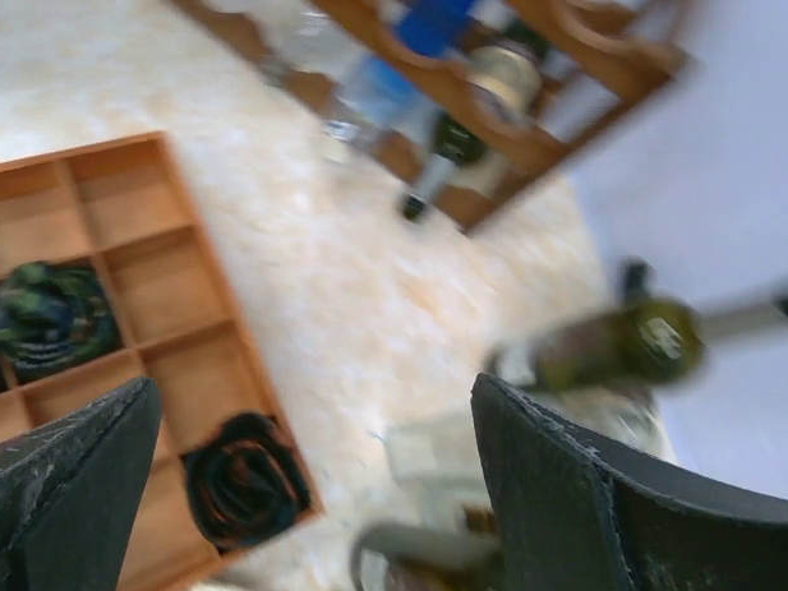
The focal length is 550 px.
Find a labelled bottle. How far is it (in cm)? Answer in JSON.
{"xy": [640, 344], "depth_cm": 39.0}
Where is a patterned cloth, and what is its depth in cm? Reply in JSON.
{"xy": [50, 318], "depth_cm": 38.6}
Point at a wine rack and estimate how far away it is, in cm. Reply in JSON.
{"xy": [630, 63], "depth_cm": 37.5}
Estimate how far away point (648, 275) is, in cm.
61.5
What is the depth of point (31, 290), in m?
0.383
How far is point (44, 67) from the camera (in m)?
0.503
